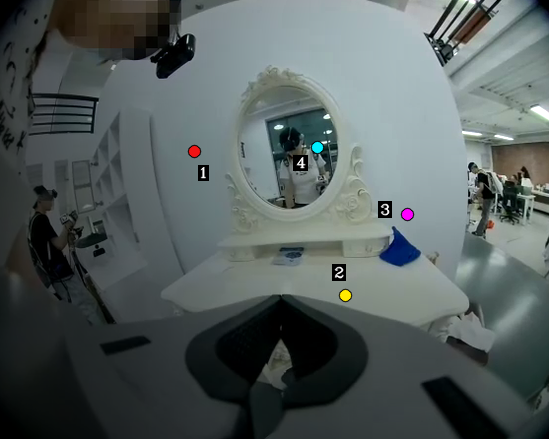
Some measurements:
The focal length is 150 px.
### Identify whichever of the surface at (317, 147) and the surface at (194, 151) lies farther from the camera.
The surface at (194, 151) is the more distant one.

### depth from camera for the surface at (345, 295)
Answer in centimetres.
About 34.7 cm.

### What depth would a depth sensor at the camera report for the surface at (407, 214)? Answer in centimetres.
51.0 cm from the camera.

